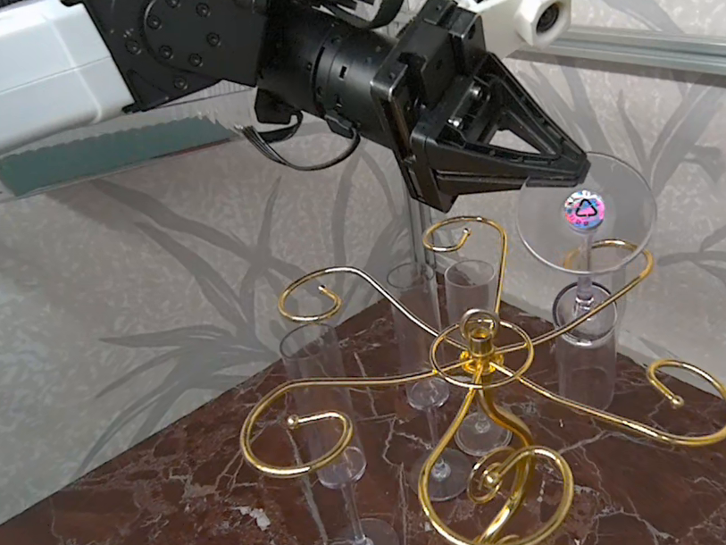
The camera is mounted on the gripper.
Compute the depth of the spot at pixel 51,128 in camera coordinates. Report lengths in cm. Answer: The spot at pixel 51,128 sits about 33.2 cm away.
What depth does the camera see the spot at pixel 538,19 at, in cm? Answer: About 35.0 cm from the camera.
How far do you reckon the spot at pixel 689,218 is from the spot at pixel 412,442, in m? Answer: Estimated: 0.426 m.
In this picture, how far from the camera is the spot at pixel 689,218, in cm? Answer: 67.7 cm, roughly.
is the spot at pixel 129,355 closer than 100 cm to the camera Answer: yes
